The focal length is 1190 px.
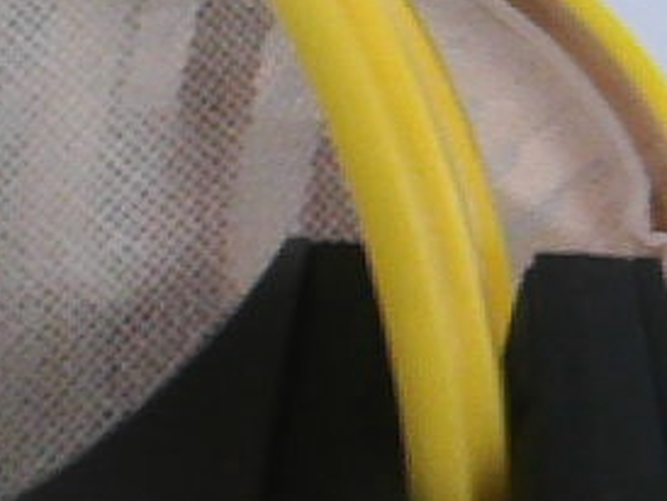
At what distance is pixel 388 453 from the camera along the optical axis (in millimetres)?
90

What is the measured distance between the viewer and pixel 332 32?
91 millimetres

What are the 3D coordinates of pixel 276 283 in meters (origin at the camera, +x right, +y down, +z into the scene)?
(-0.005, 0.003, 0.107)

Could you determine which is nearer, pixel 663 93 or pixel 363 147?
pixel 363 147

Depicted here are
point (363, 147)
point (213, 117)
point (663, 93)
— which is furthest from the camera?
point (663, 93)

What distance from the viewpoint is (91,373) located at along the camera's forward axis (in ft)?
0.457

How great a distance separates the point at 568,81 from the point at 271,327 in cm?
16.1

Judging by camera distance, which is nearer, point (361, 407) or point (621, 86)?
point (361, 407)

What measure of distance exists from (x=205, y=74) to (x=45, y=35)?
1.9 cm

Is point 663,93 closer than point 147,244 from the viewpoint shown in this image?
No

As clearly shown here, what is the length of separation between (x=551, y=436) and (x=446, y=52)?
0.565 ft

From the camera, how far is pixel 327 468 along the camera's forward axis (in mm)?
88

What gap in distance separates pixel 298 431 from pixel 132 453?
0.013 m

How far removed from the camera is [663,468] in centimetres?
8.6

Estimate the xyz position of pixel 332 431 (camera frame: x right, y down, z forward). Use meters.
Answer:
(0.000, 0.013, 0.092)

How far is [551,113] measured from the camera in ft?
0.814

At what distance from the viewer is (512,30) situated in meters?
0.250

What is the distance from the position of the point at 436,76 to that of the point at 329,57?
11 millimetres

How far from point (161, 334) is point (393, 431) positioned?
51mm

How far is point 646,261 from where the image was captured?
11.3 cm

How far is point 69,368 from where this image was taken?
140 mm

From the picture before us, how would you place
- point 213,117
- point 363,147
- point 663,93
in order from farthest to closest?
point 663,93 → point 213,117 → point 363,147

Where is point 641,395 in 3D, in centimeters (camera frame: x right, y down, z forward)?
(2.4, 1.1, 9.3)
